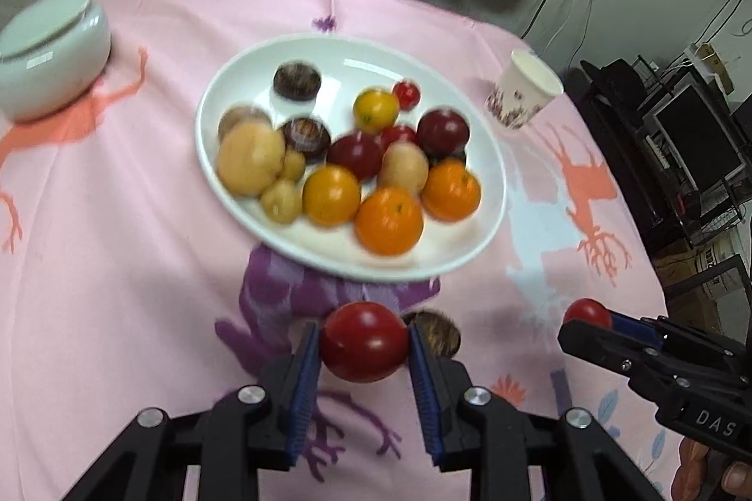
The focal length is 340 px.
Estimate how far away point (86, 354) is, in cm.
14.6
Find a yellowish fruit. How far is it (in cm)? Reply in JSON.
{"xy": [253, 148], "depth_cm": 18.0}
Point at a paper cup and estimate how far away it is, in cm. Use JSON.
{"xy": [528, 83], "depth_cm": 29.5}
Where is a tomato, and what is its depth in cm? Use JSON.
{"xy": [364, 341], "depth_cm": 11.0}
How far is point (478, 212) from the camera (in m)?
0.268
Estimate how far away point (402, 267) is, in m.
0.219
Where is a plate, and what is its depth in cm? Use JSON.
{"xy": [352, 65], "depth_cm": 30.6}
